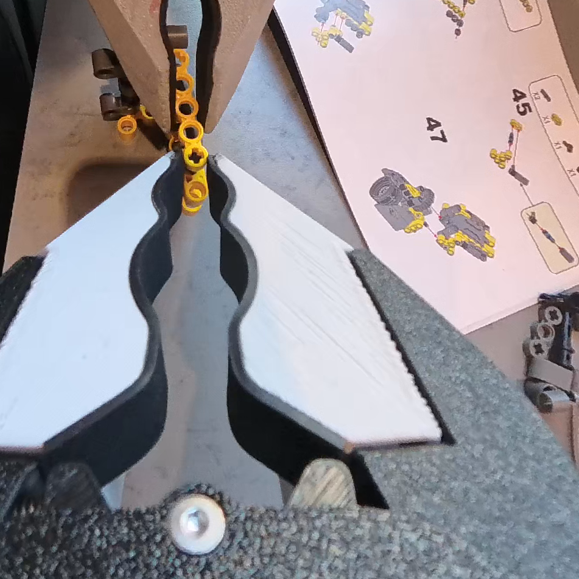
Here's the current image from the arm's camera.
How far away from the viewer does the spot at pixel (511,375) sit?
1: 33.0 centimeters 2: 22.1 centimeters
Answer: 2: 22.1 centimeters
Can you tell me whether the spot at pixel (395,534) or the spot at pixel (4,174) is closer to the camera?
1: the spot at pixel (4,174) 2: the spot at pixel (395,534)
Answer: 2: the spot at pixel (395,534)
What is the depth value of the spot at pixel (63,135)?
1: 11.5 centimeters 2: 27.1 centimeters 3: 17.6 centimeters
Answer: 3: 17.6 centimeters
Compute the depth of the spot at pixel (451,259) in camera coordinates.
1: 21.9 centimeters 2: 40.8 centimeters 3: 11.7 centimeters
Answer: 1: 21.9 centimeters
The spot at pixel (161,470) is less than 30 centimeters from camera, true?
1: No 2: Yes
Answer: 2: Yes
Say how far the spot at pixel (161,470) is from the spot at pixel (4,174).
1: 7.9 centimeters 2: 45.7 centimeters 3: 14.2 centimeters 4: 25.5 centimeters
Answer: 3: 14.2 centimeters
What distance is the spot at pixel (274,99) from the camera at?
1: 20.3 centimeters 2: 36.0 centimeters
Answer: 1: 20.3 centimeters
Measure the straight-line distance from the spot at pixel (511,375) to the spot at pixel (63,135).
1: 6.8 centimeters 2: 20.2 centimeters 3: 14.1 centimeters 4: 9.8 centimeters
Answer: 2: 20.2 centimeters
